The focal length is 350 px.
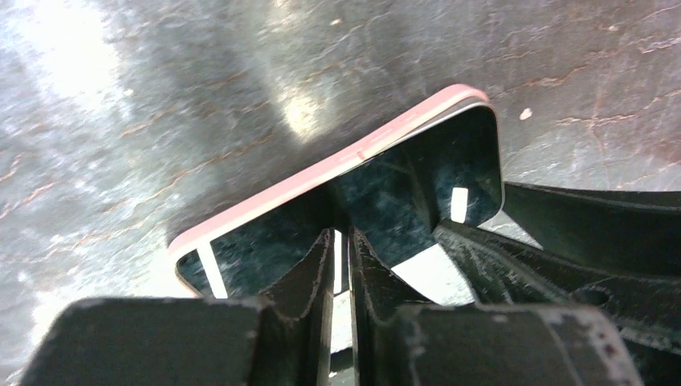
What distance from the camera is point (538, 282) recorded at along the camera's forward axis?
0.350 feet

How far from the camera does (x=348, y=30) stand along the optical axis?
0.397ft

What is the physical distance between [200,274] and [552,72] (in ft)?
0.612

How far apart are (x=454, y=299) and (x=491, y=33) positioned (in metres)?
0.181

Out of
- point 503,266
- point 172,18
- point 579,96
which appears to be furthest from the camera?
point 579,96

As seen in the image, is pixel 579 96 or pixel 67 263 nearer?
pixel 67 263

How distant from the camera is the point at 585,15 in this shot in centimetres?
15.6

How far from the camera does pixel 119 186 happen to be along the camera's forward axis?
0.396 feet

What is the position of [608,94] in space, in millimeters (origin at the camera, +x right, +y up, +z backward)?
(147, 55, -192)

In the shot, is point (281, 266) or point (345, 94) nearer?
point (345, 94)

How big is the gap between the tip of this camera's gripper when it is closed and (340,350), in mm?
108

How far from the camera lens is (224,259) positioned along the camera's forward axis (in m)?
0.143

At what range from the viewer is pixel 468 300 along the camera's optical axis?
0.851ft

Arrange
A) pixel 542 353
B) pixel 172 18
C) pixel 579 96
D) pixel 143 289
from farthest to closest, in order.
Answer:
pixel 579 96, pixel 143 289, pixel 172 18, pixel 542 353

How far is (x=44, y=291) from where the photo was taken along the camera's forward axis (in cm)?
13.1

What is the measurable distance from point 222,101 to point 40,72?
49 millimetres

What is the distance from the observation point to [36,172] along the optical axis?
109mm

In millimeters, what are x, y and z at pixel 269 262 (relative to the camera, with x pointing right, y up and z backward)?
(-34, -30, -153)

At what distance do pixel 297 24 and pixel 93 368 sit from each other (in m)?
0.110

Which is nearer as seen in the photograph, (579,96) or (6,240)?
(6,240)

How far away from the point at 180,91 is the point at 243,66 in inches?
0.86

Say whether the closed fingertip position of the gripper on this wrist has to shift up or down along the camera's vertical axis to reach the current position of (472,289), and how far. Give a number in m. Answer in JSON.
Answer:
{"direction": "down", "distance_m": 0.024}

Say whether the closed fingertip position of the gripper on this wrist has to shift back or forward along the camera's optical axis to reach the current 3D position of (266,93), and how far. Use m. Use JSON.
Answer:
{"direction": "back", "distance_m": 0.027}

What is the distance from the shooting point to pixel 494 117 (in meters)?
0.146

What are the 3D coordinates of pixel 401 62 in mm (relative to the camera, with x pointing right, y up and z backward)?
(22, 51, -135)

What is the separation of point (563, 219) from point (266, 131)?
0.131 metres

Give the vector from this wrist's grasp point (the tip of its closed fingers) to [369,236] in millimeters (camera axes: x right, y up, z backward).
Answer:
(12, -1, -13)
